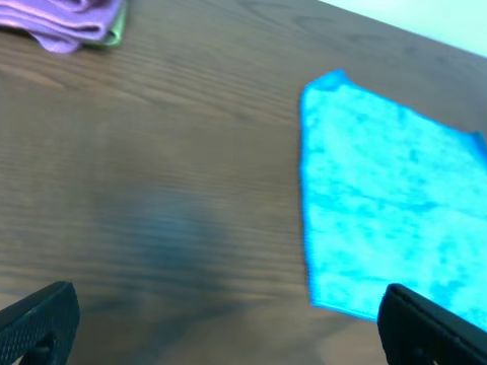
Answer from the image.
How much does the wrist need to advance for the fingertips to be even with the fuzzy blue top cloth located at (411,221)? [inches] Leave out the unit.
8.6
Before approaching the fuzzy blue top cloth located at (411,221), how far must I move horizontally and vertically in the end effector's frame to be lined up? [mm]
right: 192 / down: 113
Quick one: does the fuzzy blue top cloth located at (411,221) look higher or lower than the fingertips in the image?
higher
